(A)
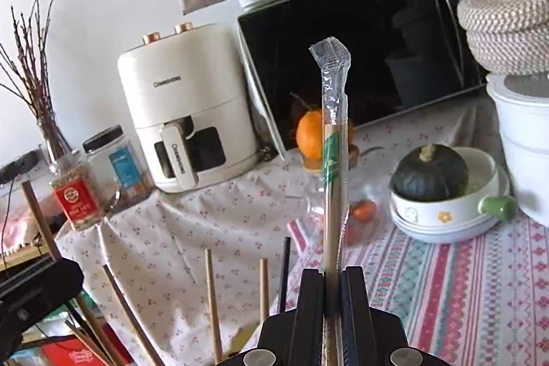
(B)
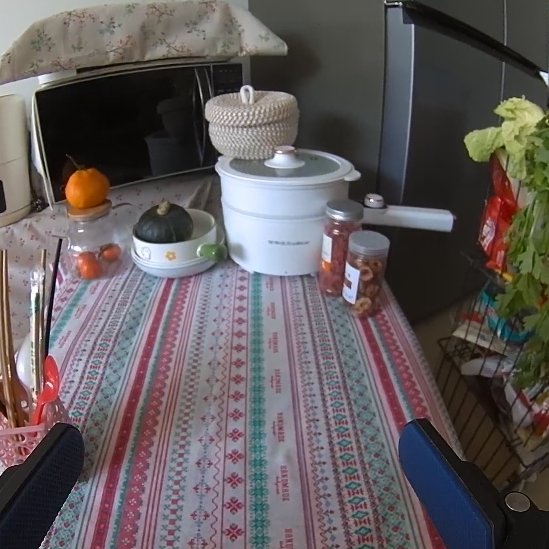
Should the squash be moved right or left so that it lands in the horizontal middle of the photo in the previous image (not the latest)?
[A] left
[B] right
A
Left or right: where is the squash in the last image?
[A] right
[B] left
B
